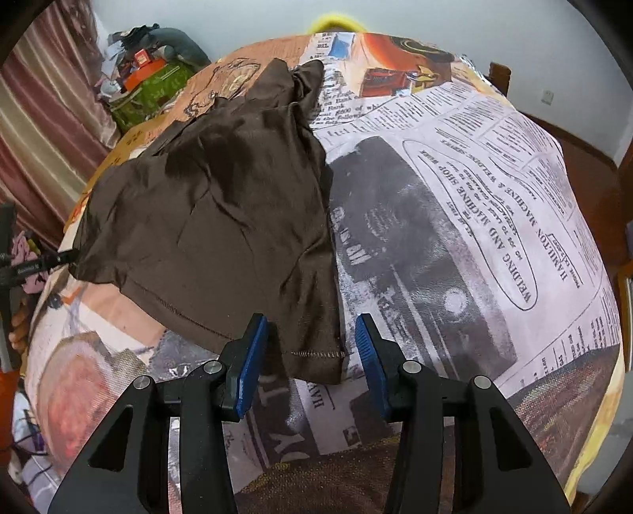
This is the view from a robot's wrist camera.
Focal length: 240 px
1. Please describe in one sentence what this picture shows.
Two black grippers with blue tips are positioned before a dark brown piece of clothing lying on a surface covered with a printed cloth, with a curtain and a pile of assorted items in the background.
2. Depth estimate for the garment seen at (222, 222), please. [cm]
About 15.3 cm
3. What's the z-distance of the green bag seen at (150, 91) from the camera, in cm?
About 95.0 cm
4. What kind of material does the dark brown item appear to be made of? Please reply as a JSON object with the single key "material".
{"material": "fabric"}
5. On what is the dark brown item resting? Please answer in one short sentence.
The dark brown item is resting on a surface covered with a newspaper-print cloth.
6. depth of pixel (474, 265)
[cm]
About 10.5 cm
